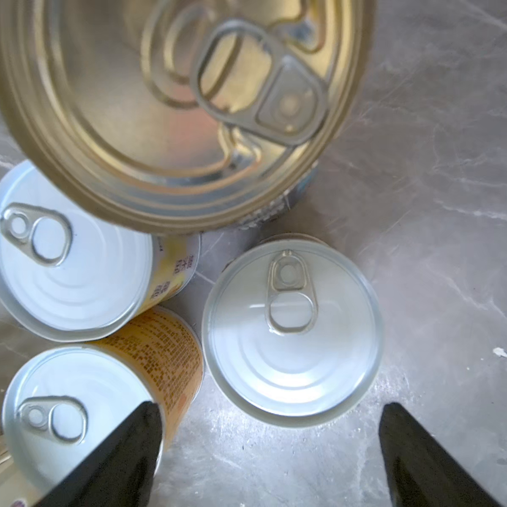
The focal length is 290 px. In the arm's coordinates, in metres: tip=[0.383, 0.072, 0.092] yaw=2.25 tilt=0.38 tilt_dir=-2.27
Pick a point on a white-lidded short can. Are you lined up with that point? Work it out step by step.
White-lidded short can: pixel (292, 328)
Spot straight below the gripper: (271, 372)
Error right in the image: about 0.009 m
Error up in the image: about 0.019 m
Image right, in the arm's axes = (cos(yaw), sin(yaw)) = (cos(2.25), sin(2.25)) = (-0.628, 0.778)
Image up, in the arm's axes = (-sin(yaw), cos(yaw)) = (-0.778, -0.628)
Move = error right * image right + error up * image up = 0.009 * (-0.628, 0.778) + 0.019 * (-0.778, -0.628) = (-0.020, -0.005) m
Goal = tip + move = (0.383, 0.072) + (-0.020, -0.005) = (0.363, 0.067) m
Length of the move = sqrt((-0.020)^2 + (-0.005)^2) = 0.021 m
Lined up (within 0.02 m)? 0.021 >= 0.02, so no
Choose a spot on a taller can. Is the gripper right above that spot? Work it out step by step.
Taller can: pixel (174, 108)
Spot straight below the gripper: (271, 372)
Error right in the image: about -0.021 m
Error up in the image: about 0.085 m
Image right, in the arm's axes = (cos(yaw), sin(yaw)) = (cos(2.25), sin(2.25)) = (-0.628, 0.778)
Image up, in the arm's axes = (-sin(yaw), cos(yaw)) = (-0.778, -0.628)
Move = error right * image right + error up * image up = -0.021 * (-0.628, 0.778) + 0.085 * (-0.778, -0.628) = (-0.053, -0.070) m
Goal = tip + move = (0.383, 0.072) + (-0.053, -0.070) = (0.330, 0.002) m
Length of the move = sqrt((-0.053)^2 + (-0.070)^2) = 0.088 m
Lined up (within 0.02 m)? 0.088 >= 0.02, so no
